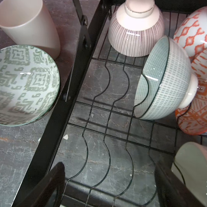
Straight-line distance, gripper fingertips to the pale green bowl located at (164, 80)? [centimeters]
9.8 centimeters.
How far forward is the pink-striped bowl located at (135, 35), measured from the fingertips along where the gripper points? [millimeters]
180 millimeters.
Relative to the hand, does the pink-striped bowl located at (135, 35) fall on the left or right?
Right.
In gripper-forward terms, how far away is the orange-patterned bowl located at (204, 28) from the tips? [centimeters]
16.3 centimeters.
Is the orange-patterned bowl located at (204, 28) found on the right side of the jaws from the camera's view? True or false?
True.
